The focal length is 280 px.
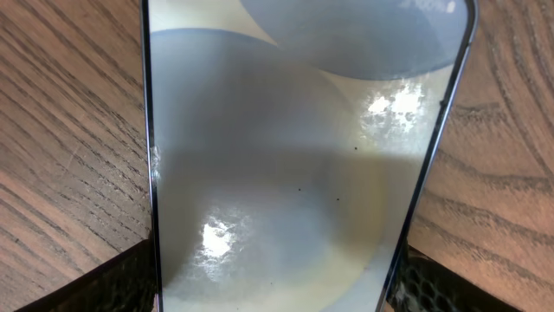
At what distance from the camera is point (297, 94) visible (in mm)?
78

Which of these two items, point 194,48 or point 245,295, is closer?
point 194,48

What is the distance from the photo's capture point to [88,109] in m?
0.081

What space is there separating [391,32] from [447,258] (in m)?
0.079

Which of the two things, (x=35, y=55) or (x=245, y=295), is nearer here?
(x=35, y=55)

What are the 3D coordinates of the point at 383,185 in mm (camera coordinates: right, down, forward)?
(33, 9, 88)

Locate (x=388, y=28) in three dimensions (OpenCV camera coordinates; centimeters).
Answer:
(2.9, -3.3, 7.3)

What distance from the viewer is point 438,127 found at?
0.082m

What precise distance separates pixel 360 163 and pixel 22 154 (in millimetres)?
104

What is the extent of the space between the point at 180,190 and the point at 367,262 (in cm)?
6.7

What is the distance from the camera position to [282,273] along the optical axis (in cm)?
9.7

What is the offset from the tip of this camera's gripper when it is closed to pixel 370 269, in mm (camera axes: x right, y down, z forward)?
(33, 6, 2)

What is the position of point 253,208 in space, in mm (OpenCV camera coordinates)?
(-8, 16, 89)

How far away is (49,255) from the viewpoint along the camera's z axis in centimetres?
10.0

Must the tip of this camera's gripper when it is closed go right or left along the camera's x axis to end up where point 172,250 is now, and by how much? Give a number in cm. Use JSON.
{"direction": "left", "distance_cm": 3.5}

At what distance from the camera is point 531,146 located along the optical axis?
84mm

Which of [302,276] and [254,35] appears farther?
[302,276]

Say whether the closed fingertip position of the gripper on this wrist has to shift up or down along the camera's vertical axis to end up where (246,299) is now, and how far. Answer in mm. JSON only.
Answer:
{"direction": "down", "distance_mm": 17}

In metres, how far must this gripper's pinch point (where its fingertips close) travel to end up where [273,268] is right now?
0.005

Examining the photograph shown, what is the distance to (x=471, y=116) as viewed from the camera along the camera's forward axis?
0.266ft

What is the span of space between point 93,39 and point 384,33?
77 millimetres

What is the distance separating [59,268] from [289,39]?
113 mm

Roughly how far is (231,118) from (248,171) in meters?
0.017

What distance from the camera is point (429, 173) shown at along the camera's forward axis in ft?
0.288

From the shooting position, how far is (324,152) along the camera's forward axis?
84 mm
